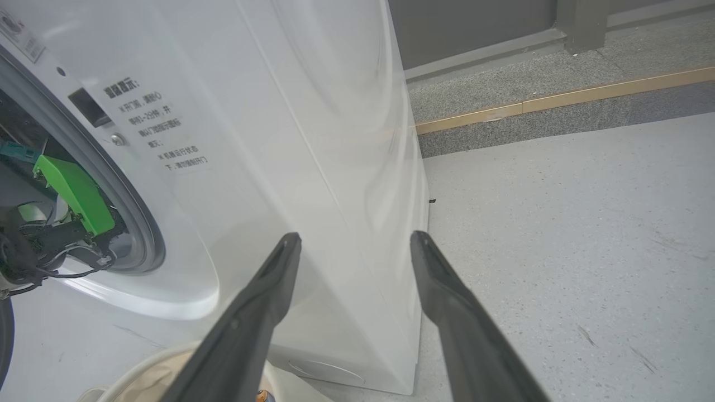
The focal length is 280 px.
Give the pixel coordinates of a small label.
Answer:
(19,33)

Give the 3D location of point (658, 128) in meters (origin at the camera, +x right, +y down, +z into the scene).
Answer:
(0.745, -0.178, 0.634)

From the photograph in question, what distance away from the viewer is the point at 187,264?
27.6 cm

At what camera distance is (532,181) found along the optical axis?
0.636 metres

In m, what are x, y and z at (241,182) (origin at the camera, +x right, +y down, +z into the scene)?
(-0.060, -0.009, 0.143)

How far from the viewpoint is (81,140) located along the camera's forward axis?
17.8 centimetres

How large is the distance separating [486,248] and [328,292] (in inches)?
17.50

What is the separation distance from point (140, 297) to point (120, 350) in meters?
0.499

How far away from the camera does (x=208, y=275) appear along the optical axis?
278 millimetres

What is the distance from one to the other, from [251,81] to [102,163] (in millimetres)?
144

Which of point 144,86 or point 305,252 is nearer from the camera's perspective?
point 144,86

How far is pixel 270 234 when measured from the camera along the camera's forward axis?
169mm

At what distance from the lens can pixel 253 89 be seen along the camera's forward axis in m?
0.138

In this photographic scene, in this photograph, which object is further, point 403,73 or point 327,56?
point 403,73

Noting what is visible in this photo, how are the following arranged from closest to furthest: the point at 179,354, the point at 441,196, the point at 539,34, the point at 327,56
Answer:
the point at 327,56 → the point at 179,354 → the point at 441,196 → the point at 539,34

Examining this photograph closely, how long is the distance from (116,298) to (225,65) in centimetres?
45.0

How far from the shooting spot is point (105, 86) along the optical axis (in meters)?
0.120

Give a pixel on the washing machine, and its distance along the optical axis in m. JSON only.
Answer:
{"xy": [335, 167], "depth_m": 0.217}

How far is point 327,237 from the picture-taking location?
0.650ft
